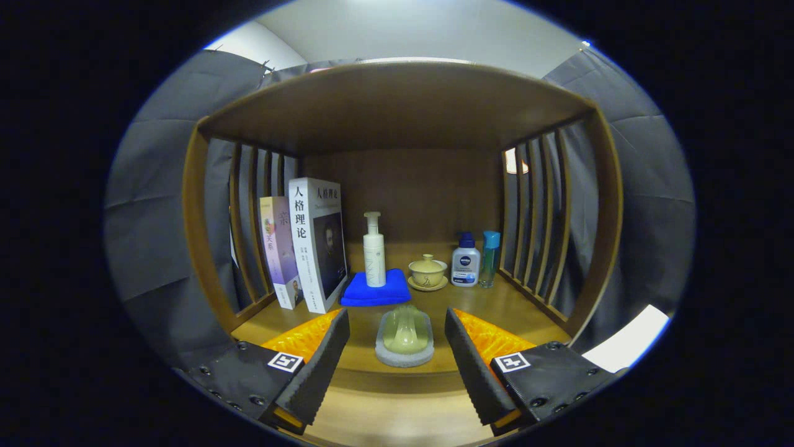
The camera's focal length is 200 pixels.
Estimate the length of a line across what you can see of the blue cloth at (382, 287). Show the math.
Real span ≈ 12.3 cm
Opposite edges: (345, 291), (407, 285)
Span in the image = √((407 − 345)² + (291 − 285)²) = 62 px
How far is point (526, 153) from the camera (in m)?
0.319
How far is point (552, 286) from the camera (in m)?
0.260
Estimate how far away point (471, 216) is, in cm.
48.8
